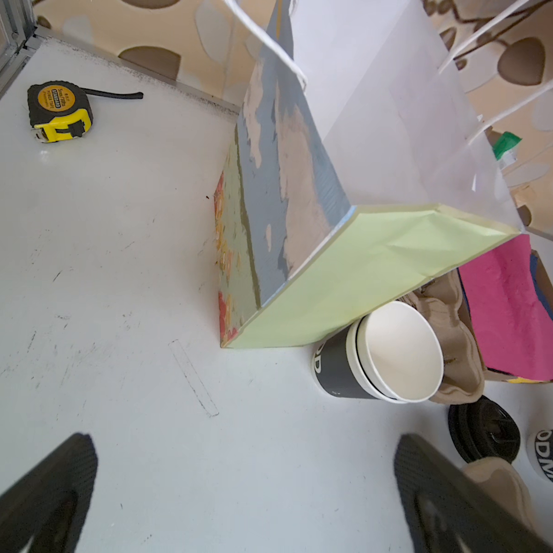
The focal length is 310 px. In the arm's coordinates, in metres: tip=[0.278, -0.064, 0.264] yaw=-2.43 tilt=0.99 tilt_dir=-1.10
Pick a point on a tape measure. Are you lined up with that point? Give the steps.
Tape measure: pixel (59, 108)
Where the gripper would land if lowered straight down: (161, 448)
Error right in the picture ≈ -0.167 m
Error up in the picture ≈ 0.346 m
Picture right, in the arm's axes = (cos(yaw), sin(yaw)) = (cos(-2.43), sin(-2.43)) = (-0.757, -0.653)
Picture up, in the arm's axes = (-sin(yaw), cos(yaw)) = (0.653, -0.757)
Move = error right × picture right + error up × picture up = -0.167 × (-0.757, -0.653) + 0.346 × (0.653, -0.757) = (0.352, -0.153) m
Target = tip + move = (0.278, -0.064) + (0.352, -0.153) = (0.630, -0.217) m
Distance to move = √(0.352² + (-0.153)²) = 0.384 m
Lined up (within 0.02 m)? 0.384 ≥ 0.02, so no
